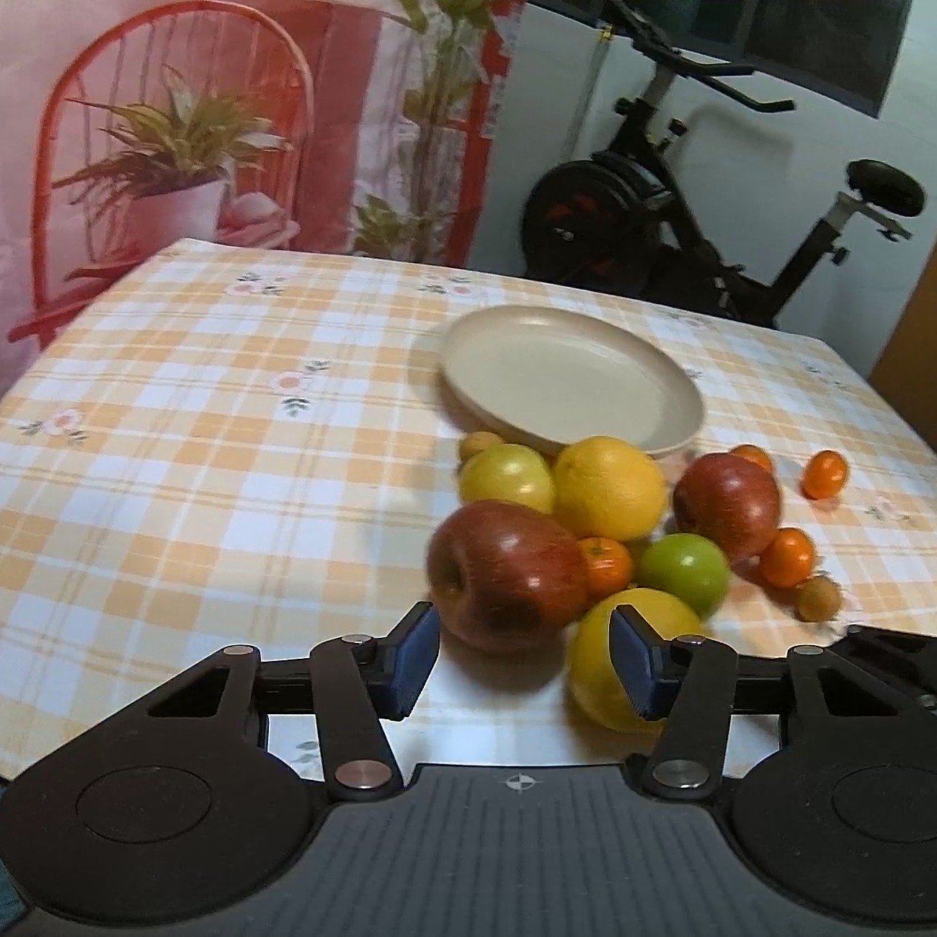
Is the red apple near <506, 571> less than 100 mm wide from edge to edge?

yep

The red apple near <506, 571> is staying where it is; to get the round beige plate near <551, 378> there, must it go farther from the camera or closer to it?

closer

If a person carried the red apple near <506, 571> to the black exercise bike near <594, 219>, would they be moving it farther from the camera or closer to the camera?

farther

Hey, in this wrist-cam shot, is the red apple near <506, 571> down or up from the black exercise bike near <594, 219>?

down

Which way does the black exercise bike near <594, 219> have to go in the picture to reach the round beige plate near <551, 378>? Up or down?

down

